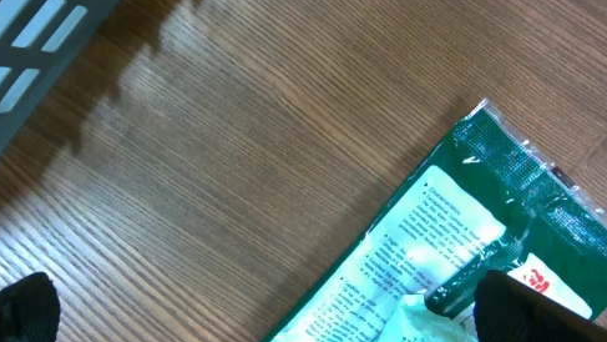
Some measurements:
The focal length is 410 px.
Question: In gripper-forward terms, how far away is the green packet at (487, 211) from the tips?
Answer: 114 mm

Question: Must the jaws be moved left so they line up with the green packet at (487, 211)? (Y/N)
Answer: N

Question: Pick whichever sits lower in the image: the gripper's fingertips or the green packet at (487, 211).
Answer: the gripper's fingertips

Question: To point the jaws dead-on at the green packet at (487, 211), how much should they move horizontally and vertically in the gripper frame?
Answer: right by 120 mm, down by 55 mm

